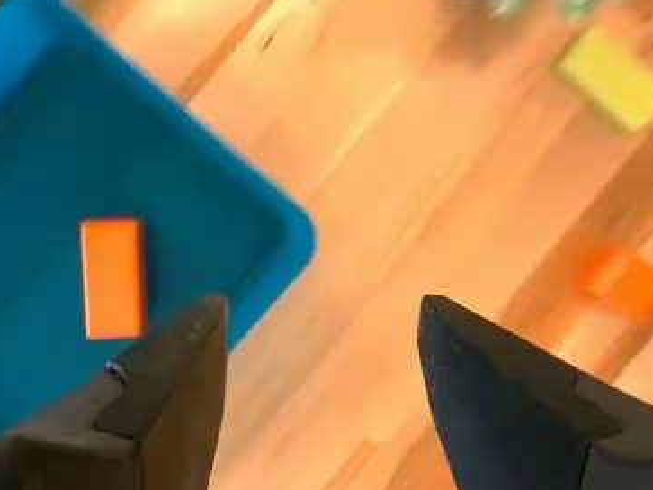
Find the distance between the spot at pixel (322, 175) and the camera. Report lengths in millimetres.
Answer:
346 mm.
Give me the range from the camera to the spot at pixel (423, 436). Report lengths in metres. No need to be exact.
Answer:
0.37 m.
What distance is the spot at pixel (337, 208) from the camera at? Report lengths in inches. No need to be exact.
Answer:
14 in.
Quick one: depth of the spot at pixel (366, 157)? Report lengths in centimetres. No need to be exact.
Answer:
35 cm.
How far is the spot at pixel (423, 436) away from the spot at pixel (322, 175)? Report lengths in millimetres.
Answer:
173 mm.
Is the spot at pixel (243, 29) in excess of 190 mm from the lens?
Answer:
Yes.
